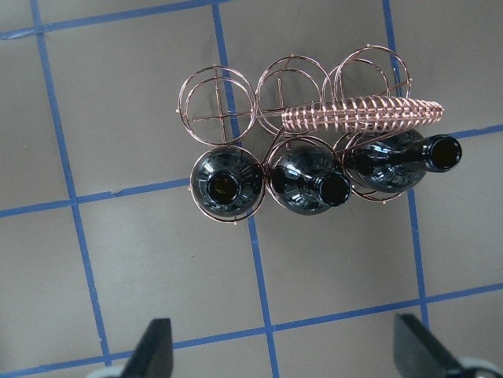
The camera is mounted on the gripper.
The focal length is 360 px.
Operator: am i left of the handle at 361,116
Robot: Yes
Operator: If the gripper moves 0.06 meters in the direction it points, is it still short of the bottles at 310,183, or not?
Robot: Yes
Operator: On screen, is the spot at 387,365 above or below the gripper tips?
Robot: The spot at 387,365 appears below the gripper tips in the image.
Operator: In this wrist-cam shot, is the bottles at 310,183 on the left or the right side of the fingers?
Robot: The bottles at 310,183? right.
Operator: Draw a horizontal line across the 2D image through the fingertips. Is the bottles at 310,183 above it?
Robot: Yes.
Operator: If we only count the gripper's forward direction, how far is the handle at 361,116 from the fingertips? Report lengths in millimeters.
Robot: It's 47 millimeters.
